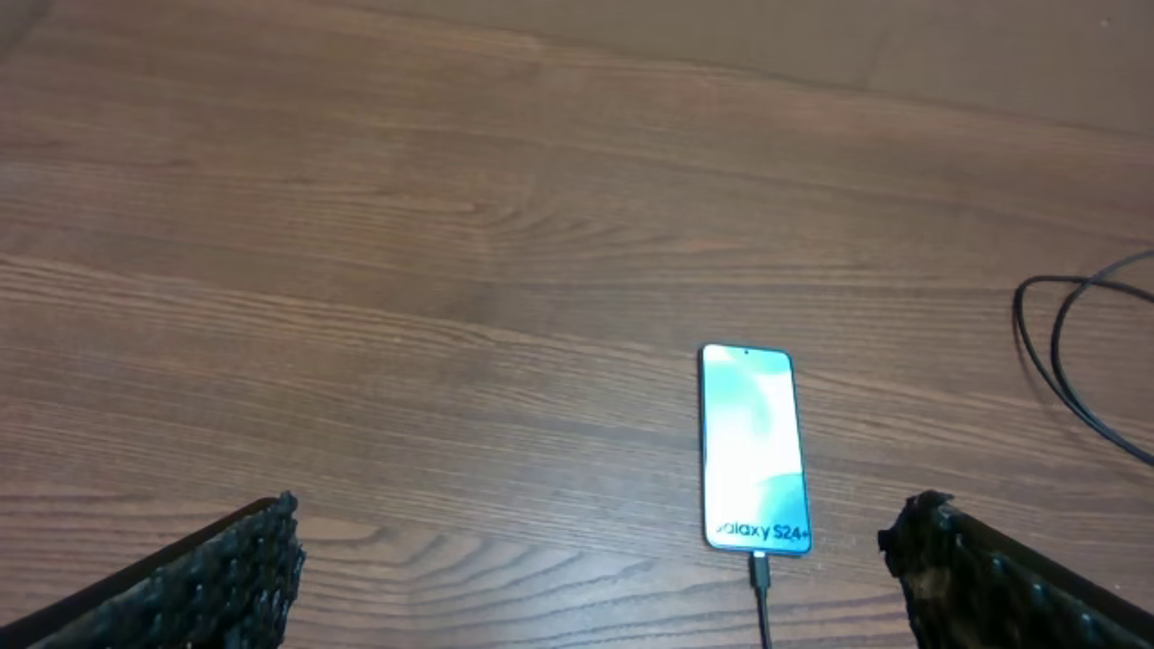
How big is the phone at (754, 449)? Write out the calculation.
Actual size: about 15.4 cm
Opposite edges: (752, 349), (758, 551)
Apparent size = sqrt((758 - 752)^2 + (551 - 349)^2) = 202 px
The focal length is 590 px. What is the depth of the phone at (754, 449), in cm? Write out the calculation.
Distance = focal length * actual size / apparent size = 590 * 15.4 / 202 = 45.0 cm
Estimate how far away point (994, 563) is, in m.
0.071
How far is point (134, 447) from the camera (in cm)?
39.5
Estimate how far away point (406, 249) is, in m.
0.496
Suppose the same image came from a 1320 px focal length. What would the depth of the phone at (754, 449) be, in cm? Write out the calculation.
Distance = focal length * actual size / apparent size = 1320 * 15.4 / 202 = 100.6 cm
